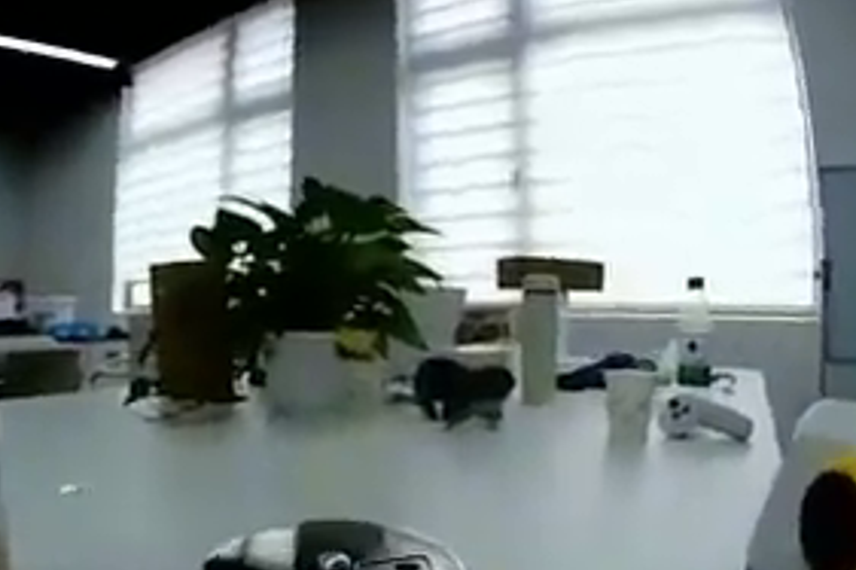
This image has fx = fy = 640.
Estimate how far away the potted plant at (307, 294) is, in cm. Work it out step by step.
Actual size ~ 29.9 cm
Edge pixels: (229, 321), (416, 257)
Apparent size = sqrt((416 - 229)**2 + (321 - 257)**2) = 198 px
Depth = focal length * actual size / apparent size = 640 * 29.9 / 198 = 96.6 cm
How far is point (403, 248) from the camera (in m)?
0.991
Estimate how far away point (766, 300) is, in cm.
183.6
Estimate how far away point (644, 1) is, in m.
2.019
